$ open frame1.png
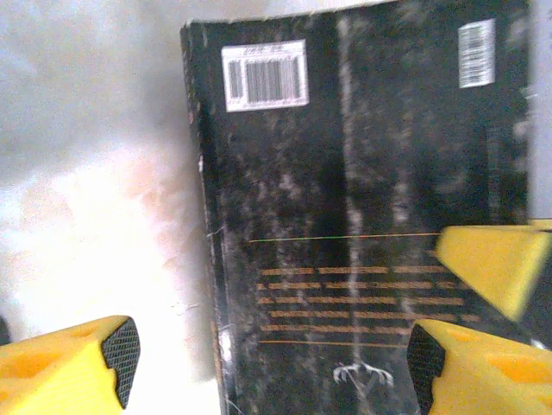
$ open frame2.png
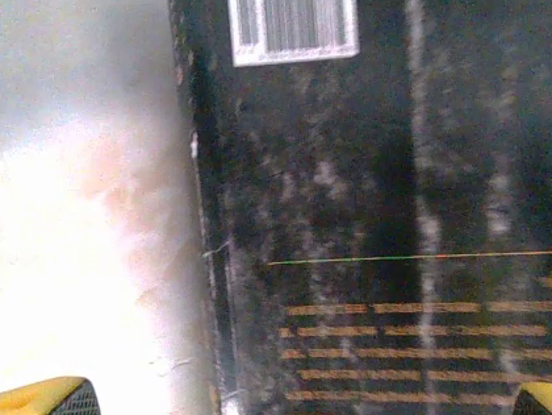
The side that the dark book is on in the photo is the right.
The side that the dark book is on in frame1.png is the right.
